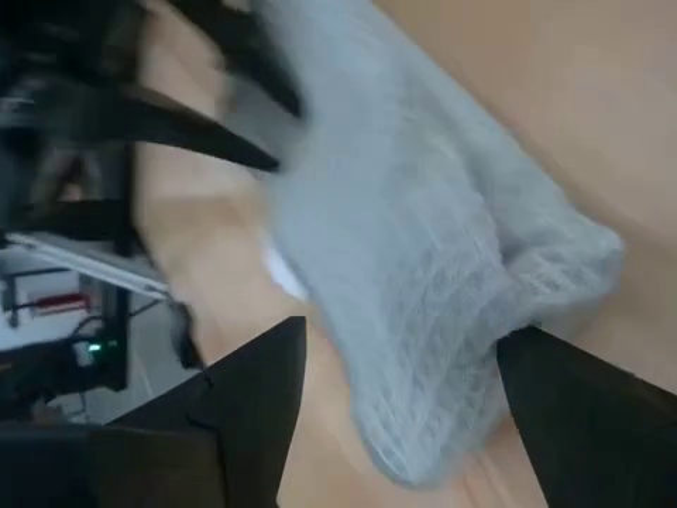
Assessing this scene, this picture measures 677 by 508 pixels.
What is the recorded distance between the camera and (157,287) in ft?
1.46

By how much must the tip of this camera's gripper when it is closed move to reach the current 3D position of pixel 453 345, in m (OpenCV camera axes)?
(0.016, 0.008, 0.024)

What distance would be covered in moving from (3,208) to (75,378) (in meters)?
0.50

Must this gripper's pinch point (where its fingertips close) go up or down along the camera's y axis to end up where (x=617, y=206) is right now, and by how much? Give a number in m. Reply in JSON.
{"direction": "up", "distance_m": 0.031}

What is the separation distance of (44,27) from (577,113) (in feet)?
0.59

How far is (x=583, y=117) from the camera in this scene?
117mm

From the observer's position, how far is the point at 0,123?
17.5 centimetres

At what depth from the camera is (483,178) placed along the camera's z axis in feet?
0.44

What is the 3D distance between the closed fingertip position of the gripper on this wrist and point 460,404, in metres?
0.04

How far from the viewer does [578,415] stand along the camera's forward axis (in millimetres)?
71

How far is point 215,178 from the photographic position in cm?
31.9

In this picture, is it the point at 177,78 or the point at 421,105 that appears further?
the point at 177,78

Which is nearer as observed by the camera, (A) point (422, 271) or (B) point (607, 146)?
(B) point (607, 146)

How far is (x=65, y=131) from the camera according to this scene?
0.18m

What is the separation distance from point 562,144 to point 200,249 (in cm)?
28.8

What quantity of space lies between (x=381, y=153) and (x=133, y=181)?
392 millimetres

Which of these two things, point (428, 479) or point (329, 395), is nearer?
point (428, 479)

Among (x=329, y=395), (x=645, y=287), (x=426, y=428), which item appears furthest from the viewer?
(x=329, y=395)

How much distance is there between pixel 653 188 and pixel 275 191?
0.514 ft

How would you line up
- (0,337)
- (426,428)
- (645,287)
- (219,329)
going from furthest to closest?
1. (0,337)
2. (219,329)
3. (426,428)
4. (645,287)

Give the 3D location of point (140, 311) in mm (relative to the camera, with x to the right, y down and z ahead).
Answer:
(-226, 66, 539)

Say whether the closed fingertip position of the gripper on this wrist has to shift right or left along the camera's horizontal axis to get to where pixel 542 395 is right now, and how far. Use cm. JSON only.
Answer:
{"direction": "right", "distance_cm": 2.0}

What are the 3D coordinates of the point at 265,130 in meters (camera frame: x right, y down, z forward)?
(-0.034, -0.058, 0.219)

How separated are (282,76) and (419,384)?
0.448ft

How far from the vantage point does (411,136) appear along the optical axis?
0.15 meters

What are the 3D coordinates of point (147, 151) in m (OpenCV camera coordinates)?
(-0.176, -0.095, 0.435)

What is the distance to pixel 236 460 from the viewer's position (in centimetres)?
6.4
